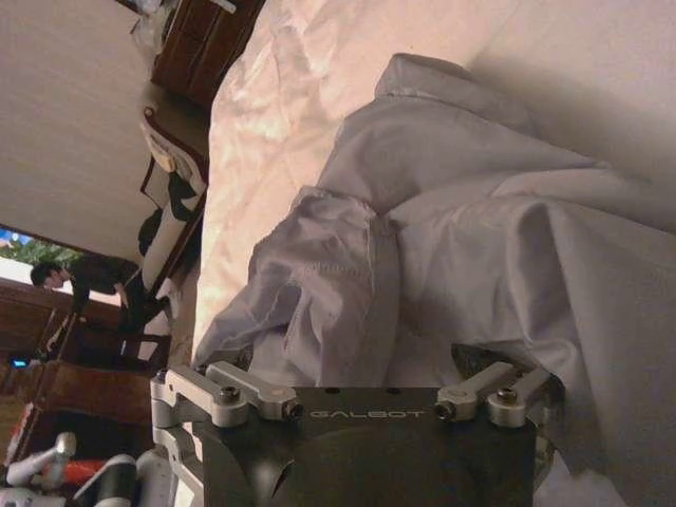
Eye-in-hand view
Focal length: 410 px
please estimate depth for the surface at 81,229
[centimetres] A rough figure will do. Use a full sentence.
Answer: The range from the camera to the surface at 81,229 is 412 cm.
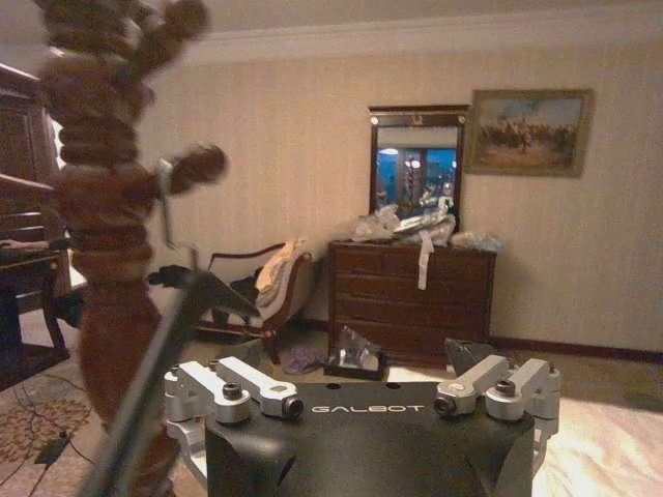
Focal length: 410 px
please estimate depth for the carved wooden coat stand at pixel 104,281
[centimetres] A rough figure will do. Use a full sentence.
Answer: The range from the camera to the carved wooden coat stand at pixel 104,281 is 38 cm.
